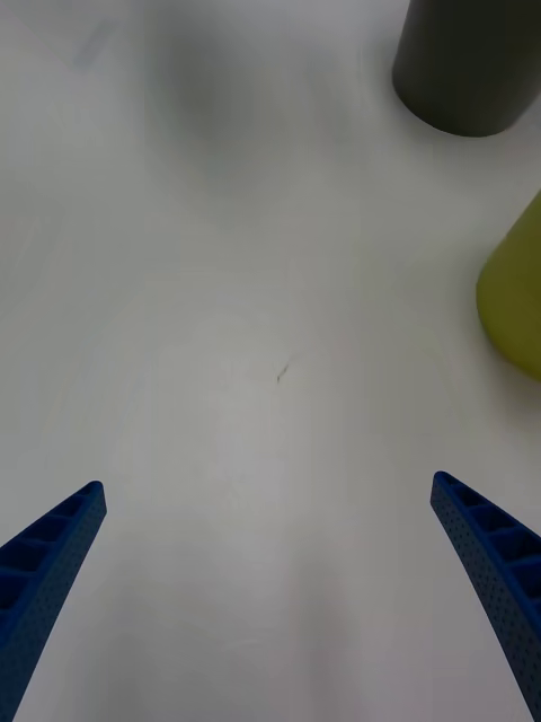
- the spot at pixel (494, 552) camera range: 0.125 m
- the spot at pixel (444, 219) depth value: 0.442 m
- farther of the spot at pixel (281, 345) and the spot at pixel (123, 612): the spot at pixel (281, 345)
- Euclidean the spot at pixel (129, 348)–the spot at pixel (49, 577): 0.250 m
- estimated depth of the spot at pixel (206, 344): 0.358 m
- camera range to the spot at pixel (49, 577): 0.113 m
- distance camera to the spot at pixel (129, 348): 0.348 m
